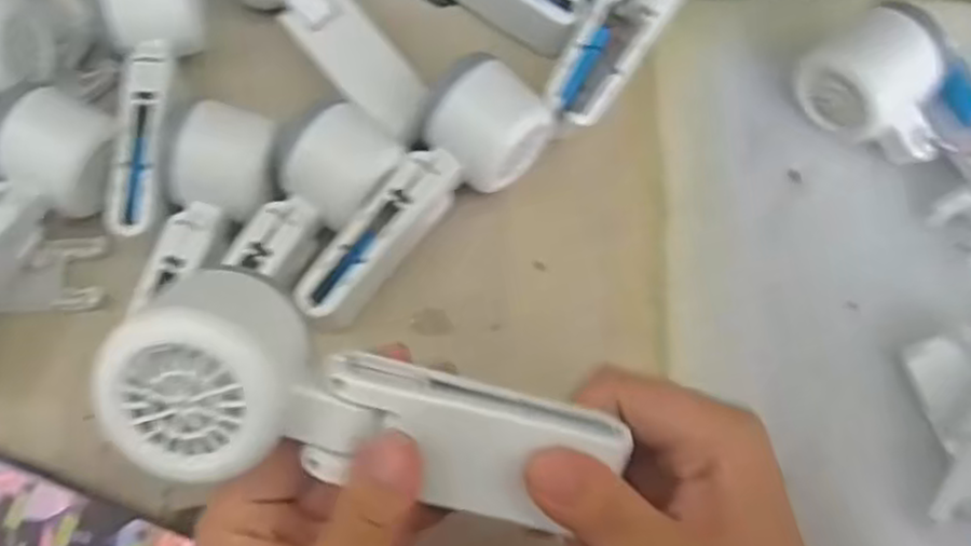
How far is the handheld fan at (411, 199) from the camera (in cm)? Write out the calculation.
Opposite edges: (515, 75), (326, 328)
Actual span ≈ 16.9 cm
Span in the image = √((515 - 326)² + (328 - 75)²) = 316 px
Focal length ≈ 800 px
Depth = focal length · actual span / span in the image = 800 · 16.9 / 316 = 42.8 cm
